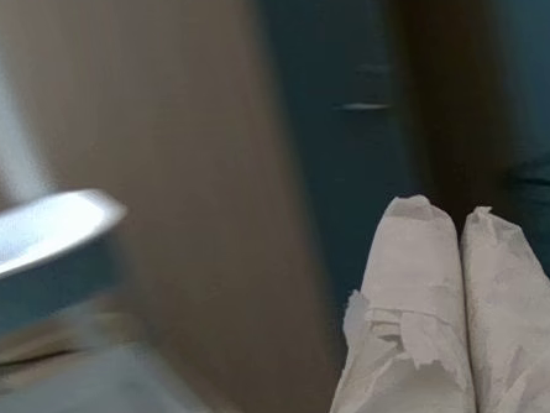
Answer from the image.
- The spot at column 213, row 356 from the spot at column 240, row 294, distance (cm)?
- 11.3 centimetres
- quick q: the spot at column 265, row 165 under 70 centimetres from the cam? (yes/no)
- no
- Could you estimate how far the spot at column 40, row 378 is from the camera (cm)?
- 98.5 centimetres
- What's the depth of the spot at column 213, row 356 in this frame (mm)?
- 1361 millimetres
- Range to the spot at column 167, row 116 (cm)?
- 127.8 centimetres
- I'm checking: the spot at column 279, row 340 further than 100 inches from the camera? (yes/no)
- no
